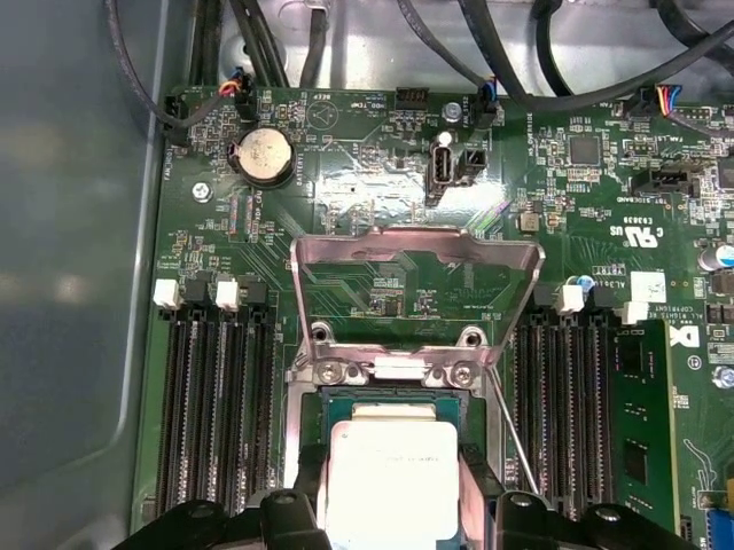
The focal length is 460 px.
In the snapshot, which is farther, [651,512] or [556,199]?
[556,199]

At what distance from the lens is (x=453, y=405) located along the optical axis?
0.16 meters

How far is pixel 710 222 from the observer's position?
0.17 m

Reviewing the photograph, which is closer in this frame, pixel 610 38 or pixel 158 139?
pixel 158 139

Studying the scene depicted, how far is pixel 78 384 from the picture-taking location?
0.13 m

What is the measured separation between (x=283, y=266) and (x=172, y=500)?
0.09m

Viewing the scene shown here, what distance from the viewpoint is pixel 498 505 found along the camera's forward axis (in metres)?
0.11

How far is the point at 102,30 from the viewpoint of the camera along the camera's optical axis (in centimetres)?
13.6

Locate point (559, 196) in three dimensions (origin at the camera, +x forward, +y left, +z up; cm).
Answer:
(17.3, -7.4, 3.2)

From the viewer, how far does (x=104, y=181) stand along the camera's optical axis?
14.0 cm

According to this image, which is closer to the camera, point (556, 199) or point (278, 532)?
point (278, 532)

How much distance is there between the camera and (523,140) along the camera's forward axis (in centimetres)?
17.7

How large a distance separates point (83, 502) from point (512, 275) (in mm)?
158

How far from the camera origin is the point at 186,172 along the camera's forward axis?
0.17 meters

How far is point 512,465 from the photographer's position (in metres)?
0.16

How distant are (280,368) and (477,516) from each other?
8.0 cm

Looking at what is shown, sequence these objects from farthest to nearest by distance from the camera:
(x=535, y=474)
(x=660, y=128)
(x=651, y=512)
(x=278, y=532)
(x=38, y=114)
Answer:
(x=660, y=128) → (x=535, y=474) → (x=651, y=512) → (x=38, y=114) → (x=278, y=532)

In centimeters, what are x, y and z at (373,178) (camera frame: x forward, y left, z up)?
(17.4, -0.3, 3.9)

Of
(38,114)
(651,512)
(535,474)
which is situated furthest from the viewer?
(535,474)

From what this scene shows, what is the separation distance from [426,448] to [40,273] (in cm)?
12.3

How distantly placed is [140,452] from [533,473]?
0.14m

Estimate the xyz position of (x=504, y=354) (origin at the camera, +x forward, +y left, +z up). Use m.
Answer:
(0.164, -0.050, -0.027)

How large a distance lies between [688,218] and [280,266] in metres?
0.16
